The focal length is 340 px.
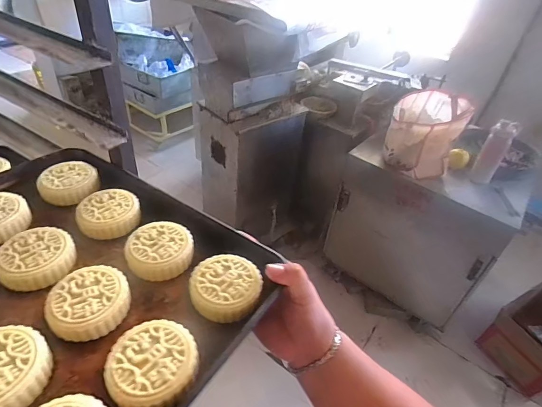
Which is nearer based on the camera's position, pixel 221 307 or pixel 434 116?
pixel 221 307

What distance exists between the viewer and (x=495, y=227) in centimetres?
129.9

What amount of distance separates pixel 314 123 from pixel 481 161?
2.547 feet

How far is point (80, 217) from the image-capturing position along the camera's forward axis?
417 millimetres

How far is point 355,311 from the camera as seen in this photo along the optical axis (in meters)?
1.835

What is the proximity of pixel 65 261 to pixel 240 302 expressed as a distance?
0.195 m

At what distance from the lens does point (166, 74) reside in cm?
243.5

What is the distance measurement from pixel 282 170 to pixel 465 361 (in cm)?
137.4

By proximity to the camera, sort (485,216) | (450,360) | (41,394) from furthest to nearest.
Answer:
1. (450,360)
2. (485,216)
3. (41,394)

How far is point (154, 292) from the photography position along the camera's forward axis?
36.9 centimetres

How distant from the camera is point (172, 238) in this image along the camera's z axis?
1.295 feet

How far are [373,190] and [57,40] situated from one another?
4.693ft

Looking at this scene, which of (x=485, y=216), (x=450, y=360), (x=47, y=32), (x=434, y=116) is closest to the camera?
(x=47, y=32)

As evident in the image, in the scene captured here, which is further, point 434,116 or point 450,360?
point 450,360

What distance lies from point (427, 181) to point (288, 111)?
0.675m

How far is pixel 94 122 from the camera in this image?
46.6cm

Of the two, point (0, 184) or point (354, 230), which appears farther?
point (354, 230)

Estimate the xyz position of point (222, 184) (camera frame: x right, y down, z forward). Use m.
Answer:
(-0.234, -0.094, 1.693)

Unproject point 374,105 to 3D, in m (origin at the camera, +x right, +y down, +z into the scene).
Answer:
(0.524, -0.492, 1.723)

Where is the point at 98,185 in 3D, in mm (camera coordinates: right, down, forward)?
(-239, -25, 486)

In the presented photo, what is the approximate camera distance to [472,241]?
1393mm

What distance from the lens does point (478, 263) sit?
135.3 cm

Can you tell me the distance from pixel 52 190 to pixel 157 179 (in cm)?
223.6
